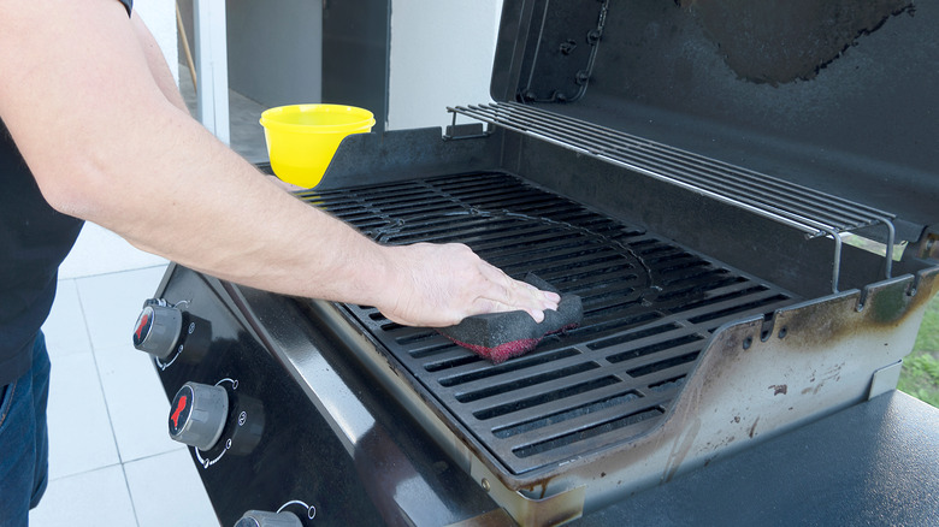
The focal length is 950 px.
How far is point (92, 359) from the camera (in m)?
2.179
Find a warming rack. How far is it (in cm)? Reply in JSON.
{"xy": [696, 175], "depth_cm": 106.0}
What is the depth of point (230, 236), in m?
0.789
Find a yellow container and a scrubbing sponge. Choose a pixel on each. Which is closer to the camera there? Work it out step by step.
Yellow container: pixel (309, 138), depth ≈ 163.8 cm
Scrubbing sponge: pixel (514, 327), depth ≈ 88.7 cm
Depths: 88.7 < 163.8
Closer: scrubbing sponge
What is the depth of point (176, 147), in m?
0.751
